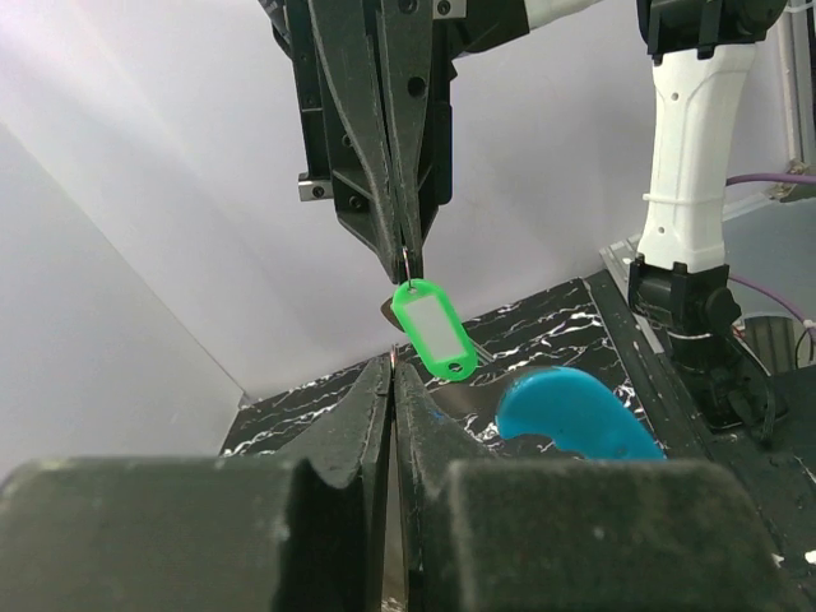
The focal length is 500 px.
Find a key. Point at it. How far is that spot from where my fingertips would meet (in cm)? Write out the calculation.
Where the fingertips would meet: at (392, 371), depth ≈ 14.9 cm
Key: at (434, 329), depth ≈ 19.3 cm
Forward = object depth - fingertip depth = 19.3 - 14.9 = 4.4 cm
Right of the fingertips ≈ 1.6 cm
Down from the fingertips ≈ -1.1 cm
Straight-line distance = √(forward² + right² + down²) = √(4.4² + 1.6² + (-1.1)²) = 4.8 cm
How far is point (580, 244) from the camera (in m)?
0.805
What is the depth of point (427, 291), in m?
0.189
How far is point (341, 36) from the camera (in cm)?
20.1
